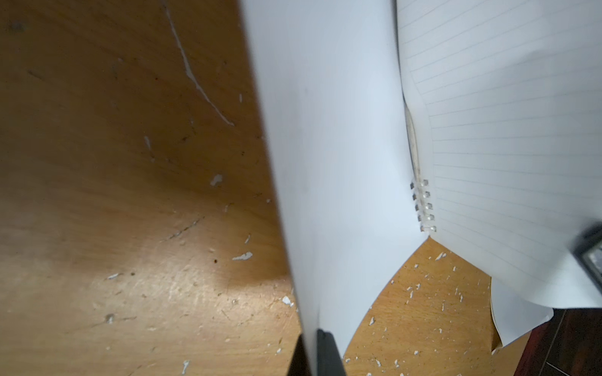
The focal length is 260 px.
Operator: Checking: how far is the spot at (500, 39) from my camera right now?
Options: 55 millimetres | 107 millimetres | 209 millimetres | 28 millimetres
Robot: 107 millimetres
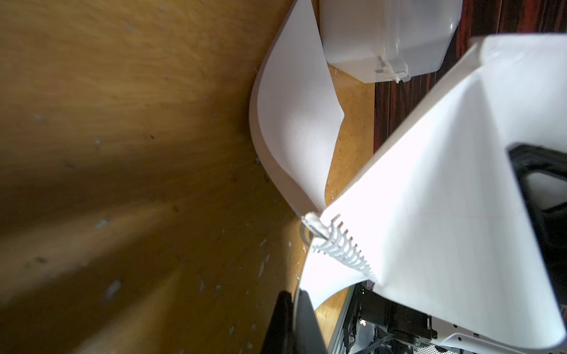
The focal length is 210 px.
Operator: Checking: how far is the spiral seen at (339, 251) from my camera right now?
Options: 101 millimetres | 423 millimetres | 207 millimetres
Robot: 101 millimetres
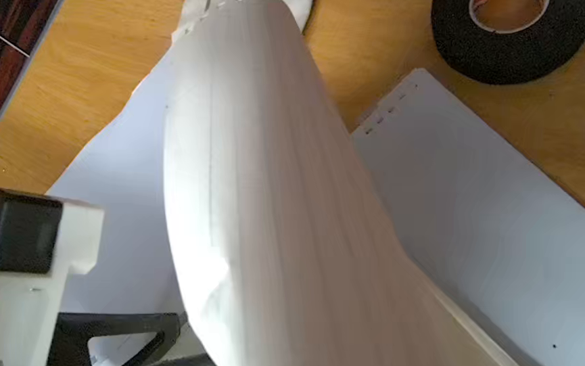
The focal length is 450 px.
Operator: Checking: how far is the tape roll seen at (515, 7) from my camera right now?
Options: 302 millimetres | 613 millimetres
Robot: 302 millimetres
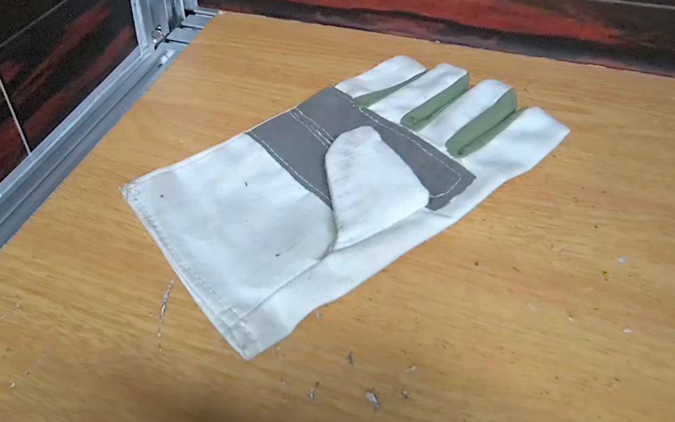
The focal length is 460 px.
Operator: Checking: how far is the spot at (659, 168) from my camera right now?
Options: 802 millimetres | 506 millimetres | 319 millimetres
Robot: 319 millimetres
